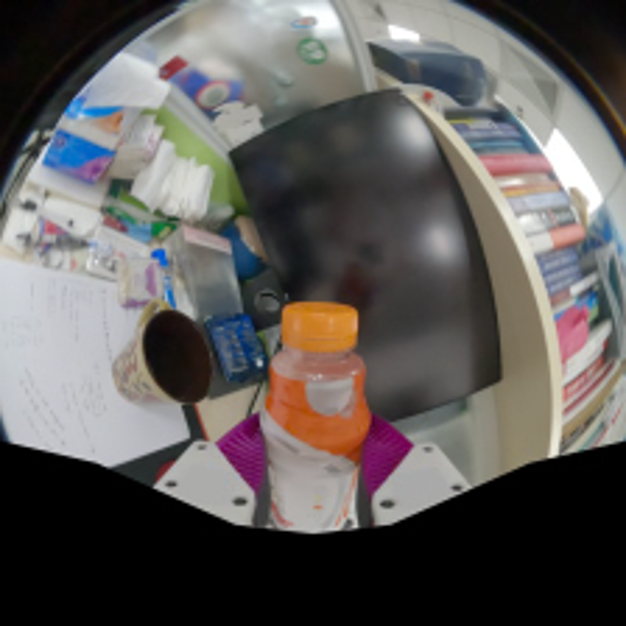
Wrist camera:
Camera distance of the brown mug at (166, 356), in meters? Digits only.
0.247

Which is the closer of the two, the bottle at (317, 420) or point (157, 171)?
bottle at (317, 420)

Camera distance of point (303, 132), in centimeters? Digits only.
31.4

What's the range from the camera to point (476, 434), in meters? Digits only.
0.385

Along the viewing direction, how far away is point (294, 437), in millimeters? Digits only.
95

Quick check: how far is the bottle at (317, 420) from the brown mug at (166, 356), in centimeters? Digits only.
23.3

